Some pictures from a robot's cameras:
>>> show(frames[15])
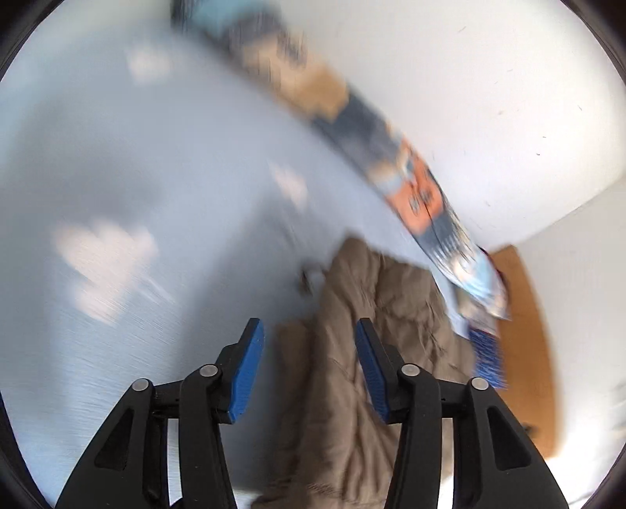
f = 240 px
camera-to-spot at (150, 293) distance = 16.0 cm
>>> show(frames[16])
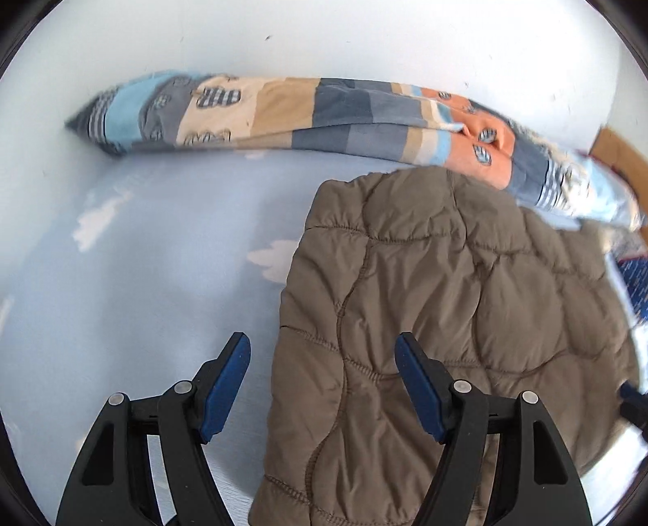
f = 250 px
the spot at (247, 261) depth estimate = 28.1 cm
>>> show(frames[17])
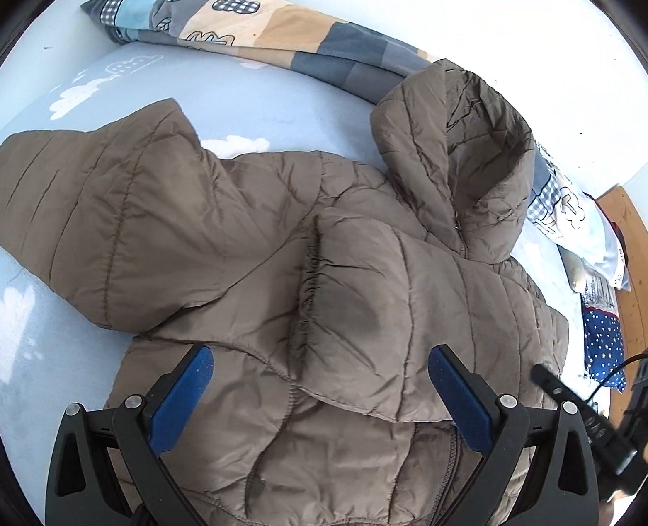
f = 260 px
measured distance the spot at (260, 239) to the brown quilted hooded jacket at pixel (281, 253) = 1.7 cm
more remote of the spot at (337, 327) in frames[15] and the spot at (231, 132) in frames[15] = the spot at (231, 132) in frames[15]
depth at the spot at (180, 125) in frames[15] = 24.5 cm
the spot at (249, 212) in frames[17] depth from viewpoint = 17.8 cm
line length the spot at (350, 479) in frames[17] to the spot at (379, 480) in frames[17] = 2.2 cm
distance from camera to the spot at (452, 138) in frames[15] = 86.2 cm
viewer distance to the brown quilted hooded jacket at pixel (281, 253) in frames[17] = 16.9 cm
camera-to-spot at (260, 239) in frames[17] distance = 16.7 cm
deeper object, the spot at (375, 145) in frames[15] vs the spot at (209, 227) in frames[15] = the spot at (375, 145) in frames[15]
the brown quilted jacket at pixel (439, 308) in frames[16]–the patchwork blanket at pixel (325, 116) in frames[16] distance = 41.7 cm
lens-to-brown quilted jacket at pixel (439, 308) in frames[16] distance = 14.7 cm
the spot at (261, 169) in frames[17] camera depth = 21.0 cm
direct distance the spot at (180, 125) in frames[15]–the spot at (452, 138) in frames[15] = 109.7 cm
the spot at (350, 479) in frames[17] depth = 10.9 cm
